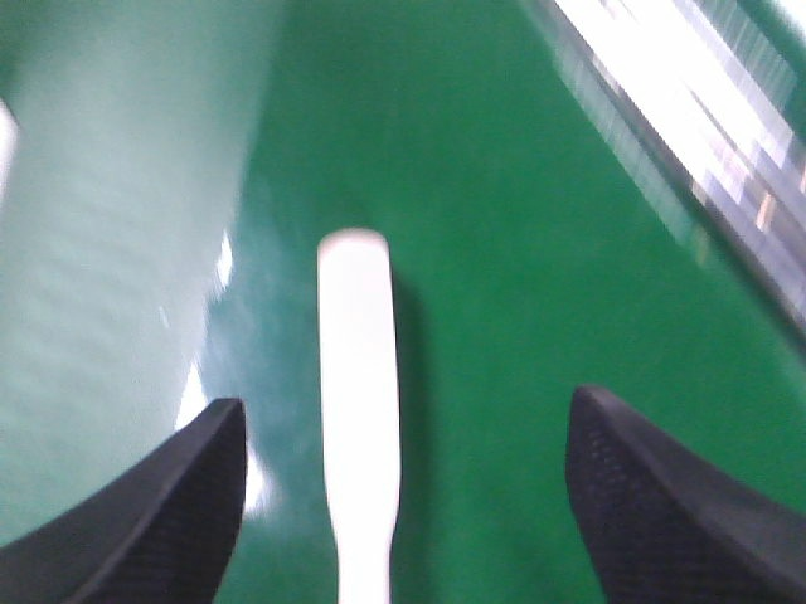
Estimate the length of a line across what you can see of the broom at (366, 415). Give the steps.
Real span ≈ 3.9 cm
Opposite edges: (322, 417), (400, 415)
Apparent span = √((400 - 322)² + (417 - 415)²) = 78 px
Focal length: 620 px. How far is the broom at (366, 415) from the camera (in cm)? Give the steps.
Distance = focal length · real span / apparent span = 620 · 3.9 / 78 = 31.0 cm
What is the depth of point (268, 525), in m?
0.346
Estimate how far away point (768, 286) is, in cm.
39.3
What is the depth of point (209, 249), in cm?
39.3
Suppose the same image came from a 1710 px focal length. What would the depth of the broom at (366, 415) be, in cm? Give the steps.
Distance = focal length · real span / apparent span = 1710 · 3.9 / 78 = 85.5 cm
